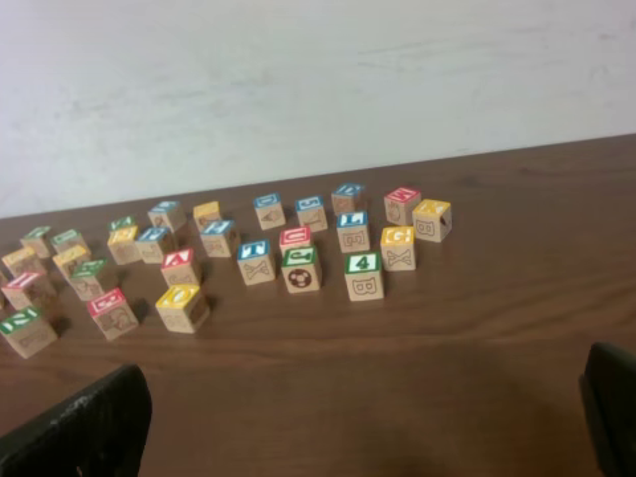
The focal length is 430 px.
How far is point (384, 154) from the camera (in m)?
0.61
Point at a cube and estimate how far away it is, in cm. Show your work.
Location: (432, 212)
Opposite edges: (431, 200), (431, 240)
Apparent size = 240 − 200 = 40 px
Physical size ≈ 4.0 cm
Distance from the camera = focal length × physical size ÷ apparent size = 430 × 4.0 ÷ 40 = 43.0 cm
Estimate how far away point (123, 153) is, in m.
0.62
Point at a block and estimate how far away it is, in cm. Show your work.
Location: (365, 285)
Opposite edges: (361, 253), (366, 300)
Apparent size = √((366 − 361)² + (300 − 253)²) = 47 px
Physical size ≈ 4.1 cm
Distance from the camera = focal length × physical size ÷ apparent size = 430 × 4.1 ÷ 47 = 37.5 cm
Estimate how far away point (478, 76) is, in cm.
55.2
